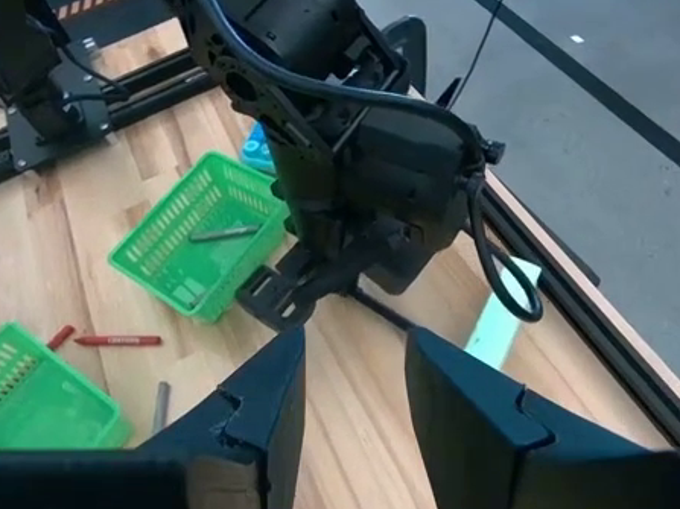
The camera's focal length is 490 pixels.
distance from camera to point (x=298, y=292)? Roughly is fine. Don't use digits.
thirty-six centimetres
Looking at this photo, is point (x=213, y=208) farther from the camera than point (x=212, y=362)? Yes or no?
yes
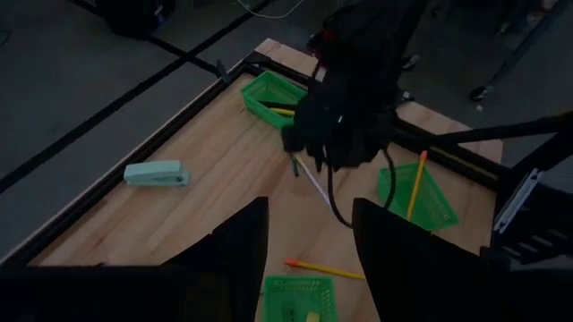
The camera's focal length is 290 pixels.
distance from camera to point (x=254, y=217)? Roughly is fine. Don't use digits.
eight centimetres
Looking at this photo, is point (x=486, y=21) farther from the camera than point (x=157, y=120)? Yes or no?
yes
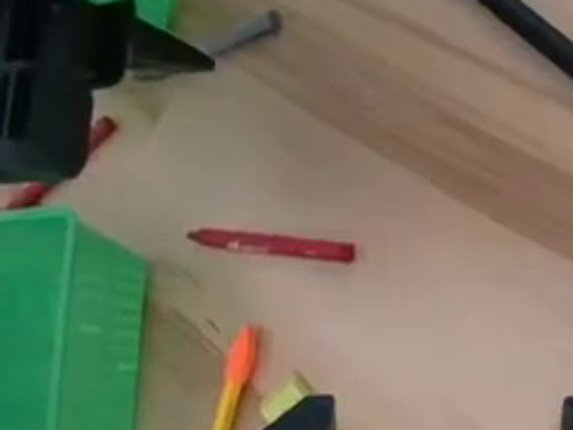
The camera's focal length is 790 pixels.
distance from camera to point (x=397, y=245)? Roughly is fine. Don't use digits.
thirty-one centimetres
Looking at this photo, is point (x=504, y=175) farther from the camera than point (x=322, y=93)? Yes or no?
no
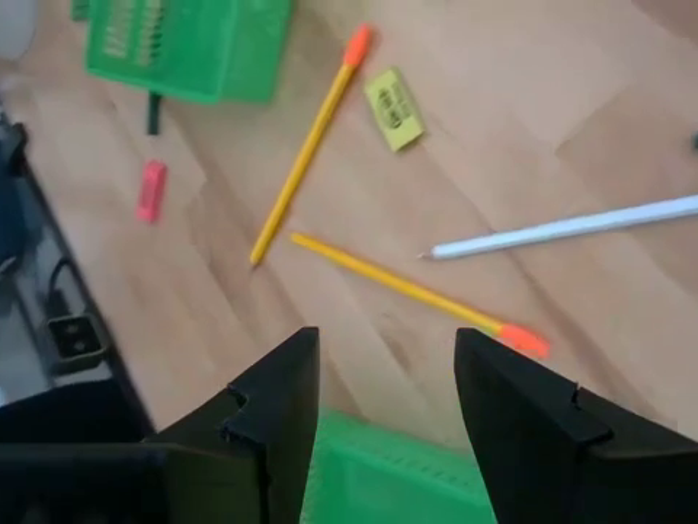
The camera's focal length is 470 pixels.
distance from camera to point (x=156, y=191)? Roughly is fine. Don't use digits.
thirty-nine centimetres
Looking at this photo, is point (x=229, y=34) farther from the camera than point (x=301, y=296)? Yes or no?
no
